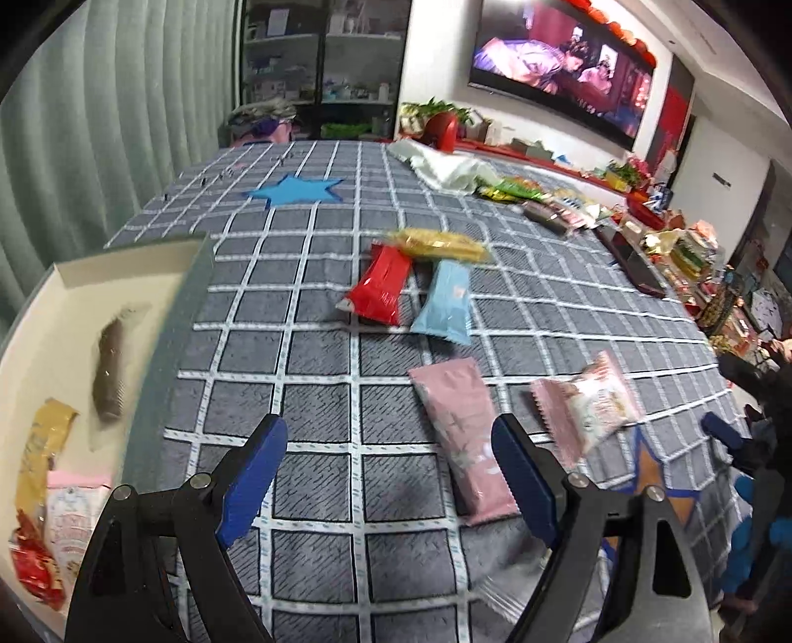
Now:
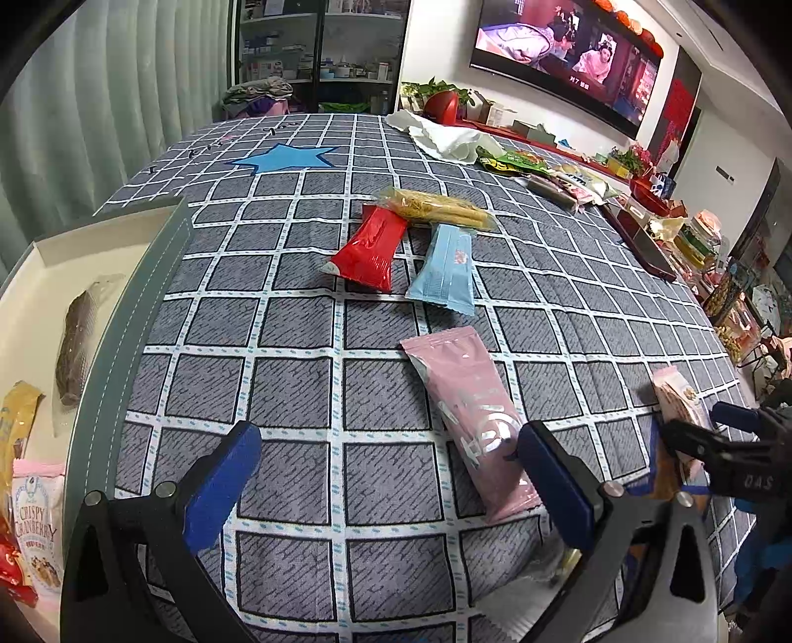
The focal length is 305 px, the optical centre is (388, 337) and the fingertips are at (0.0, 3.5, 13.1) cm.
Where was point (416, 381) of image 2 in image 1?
[421, 402]
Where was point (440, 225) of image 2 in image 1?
[441, 261]
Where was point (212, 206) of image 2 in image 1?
[231, 239]
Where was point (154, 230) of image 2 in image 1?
[180, 261]
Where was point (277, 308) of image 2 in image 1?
[300, 340]
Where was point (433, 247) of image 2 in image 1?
[435, 283]
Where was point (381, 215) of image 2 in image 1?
[388, 254]
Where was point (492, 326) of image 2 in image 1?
[487, 353]
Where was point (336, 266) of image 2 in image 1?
[351, 303]
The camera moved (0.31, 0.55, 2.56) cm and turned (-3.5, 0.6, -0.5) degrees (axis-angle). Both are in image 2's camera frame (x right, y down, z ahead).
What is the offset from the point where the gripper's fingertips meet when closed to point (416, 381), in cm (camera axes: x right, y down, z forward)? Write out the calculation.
Same point in image 1: (421, 402)
Lens distortion: small
With the camera's turn undone = (421, 402) rotated by (3.5, -0.6, 0.5) degrees = (417, 383)
Shift in y = 383 - 381 = 2 px, too small to triangulate
Depth ≈ 13.5 cm
Right of the camera = (x - centre x) * depth / focal length = (416 - 388) * 13.5 / 305 = 1.2 cm
Down from the camera = (y - centre y) * depth / focal length = (381 - 337) * 13.5 / 305 = 1.9 cm
From the fingertips = (right, down, depth) - fingertips = (1.2, 1.9, 13.5) - (0.0, 3.5, 13.1) = (1.2, -1.6, 0.4) cm
Would the fingertips close on that exact spot? maybe
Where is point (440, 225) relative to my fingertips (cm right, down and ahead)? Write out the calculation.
Same point in image 1: (441, 261)
Lens distortion: too large to triangulate
Depth ≈ 19.2 cm
Right of the camera ≈ 3.5 cm
Down from the camera ≈ -7.5 cm
From the fingertips = (right, down, depth) - fingertips = (3.5, -7.5, 19.2) - (0.0, 3.5, 13.1) = (3.5, -11.0, 6.1) cm
Would the fingertips close on that exact spot? no
